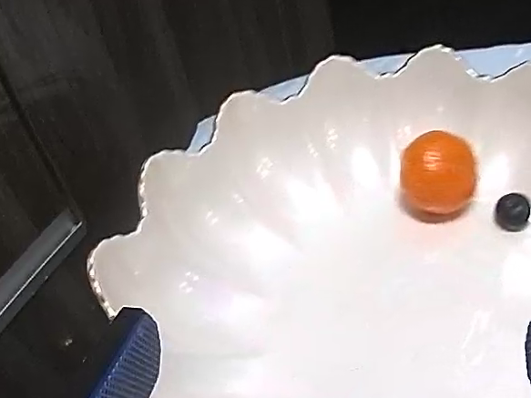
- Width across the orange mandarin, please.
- 1.7 in
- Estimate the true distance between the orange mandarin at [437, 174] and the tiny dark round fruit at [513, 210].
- 1.8 in
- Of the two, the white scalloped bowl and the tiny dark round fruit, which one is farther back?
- the tiny dark round fruit
